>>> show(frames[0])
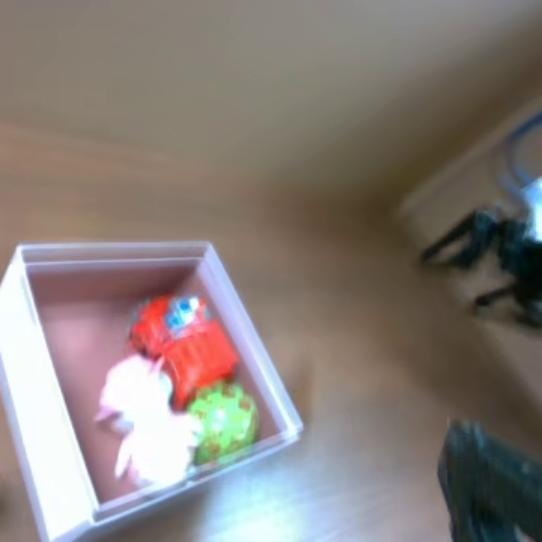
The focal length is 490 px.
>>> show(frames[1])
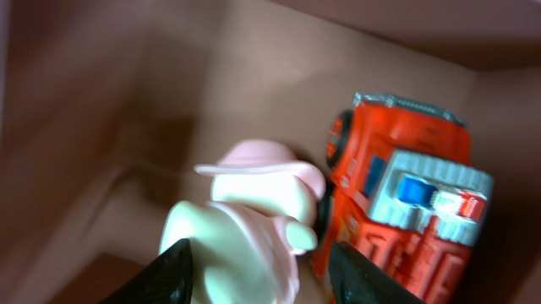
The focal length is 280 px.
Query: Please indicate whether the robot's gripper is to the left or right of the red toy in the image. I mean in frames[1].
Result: Left
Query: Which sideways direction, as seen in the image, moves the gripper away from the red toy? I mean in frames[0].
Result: Right
